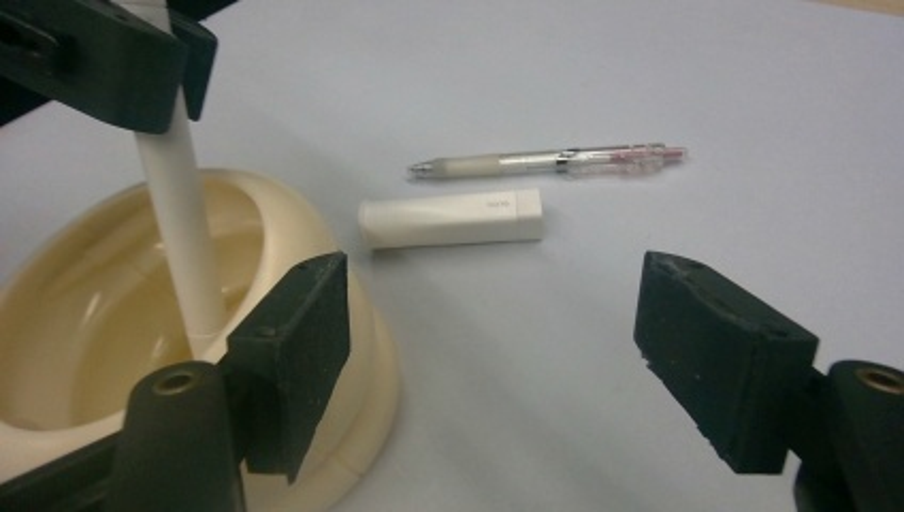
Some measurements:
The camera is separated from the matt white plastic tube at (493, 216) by twenty-two centimetres.
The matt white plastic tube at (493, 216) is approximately two centimetres in width.
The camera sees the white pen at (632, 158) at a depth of twenty-four centimetres.
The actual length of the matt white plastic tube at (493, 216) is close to nine centimetres.
